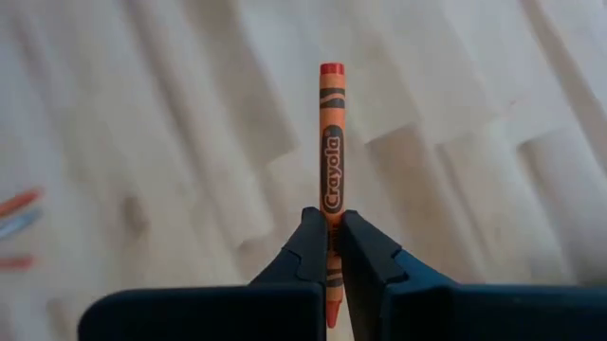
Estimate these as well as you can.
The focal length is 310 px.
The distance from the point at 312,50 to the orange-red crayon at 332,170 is 15.9 centimetres.
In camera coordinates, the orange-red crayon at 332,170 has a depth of 9.9 centimetres.
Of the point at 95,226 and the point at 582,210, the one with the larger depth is the point at 95,226.
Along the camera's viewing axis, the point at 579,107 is 20.3 centimetres out.
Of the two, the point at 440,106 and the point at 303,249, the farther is the point at 440,106.
